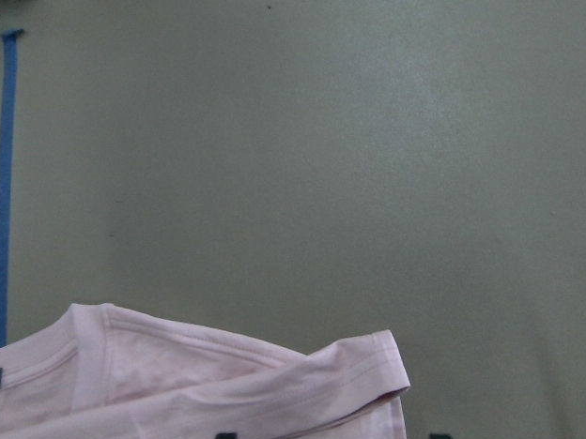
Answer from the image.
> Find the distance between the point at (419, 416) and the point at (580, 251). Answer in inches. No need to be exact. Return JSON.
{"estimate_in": 5}
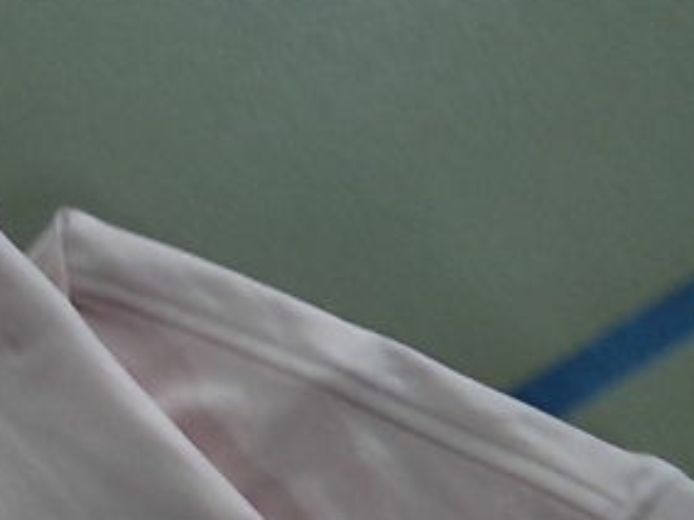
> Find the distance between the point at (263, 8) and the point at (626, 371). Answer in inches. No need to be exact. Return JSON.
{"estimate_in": 4}
